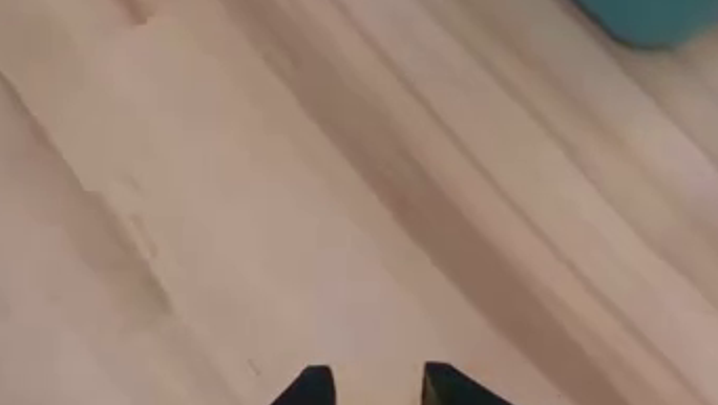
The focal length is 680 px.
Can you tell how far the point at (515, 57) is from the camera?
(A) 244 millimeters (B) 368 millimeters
(B)
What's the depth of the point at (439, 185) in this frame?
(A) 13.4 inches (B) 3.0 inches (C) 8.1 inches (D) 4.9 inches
(A)
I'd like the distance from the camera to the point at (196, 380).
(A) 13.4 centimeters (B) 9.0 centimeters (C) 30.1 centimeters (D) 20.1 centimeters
(C)
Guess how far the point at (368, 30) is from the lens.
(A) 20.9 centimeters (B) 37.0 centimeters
(B)
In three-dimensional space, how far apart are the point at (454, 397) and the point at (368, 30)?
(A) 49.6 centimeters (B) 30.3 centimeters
(B)
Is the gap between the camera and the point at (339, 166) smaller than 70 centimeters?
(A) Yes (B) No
(A)
